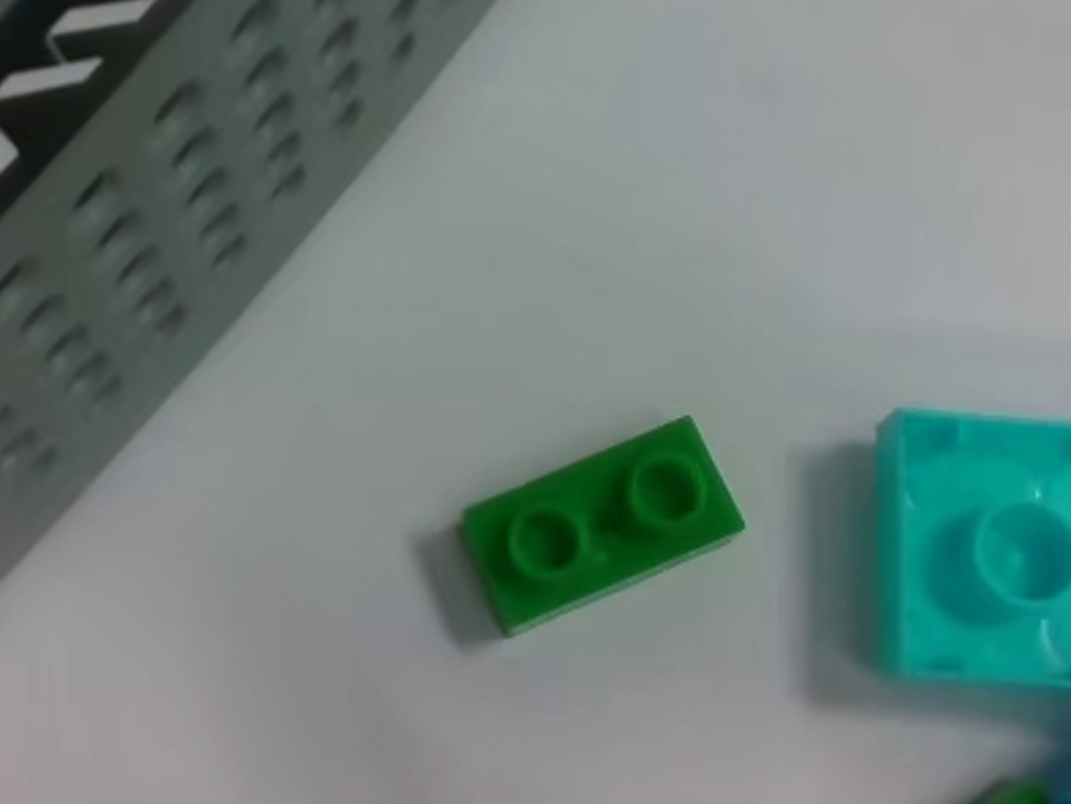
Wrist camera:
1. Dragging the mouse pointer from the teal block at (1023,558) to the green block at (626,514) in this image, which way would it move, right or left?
Left.
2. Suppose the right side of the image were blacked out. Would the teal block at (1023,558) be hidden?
Yes.
